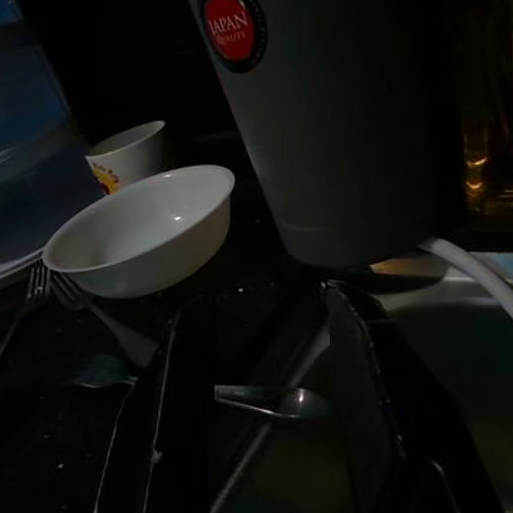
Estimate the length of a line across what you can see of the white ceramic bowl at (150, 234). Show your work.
Physical size ≈ 12.2 cm
Edge pixels: (69, 274), (228, 197)
Apparent size = sqrt((228 - 69)^2 + (274 - 197)^2) = 177 px
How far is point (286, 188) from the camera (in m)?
0.31
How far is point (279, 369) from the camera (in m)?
0.28
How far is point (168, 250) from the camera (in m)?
0.33
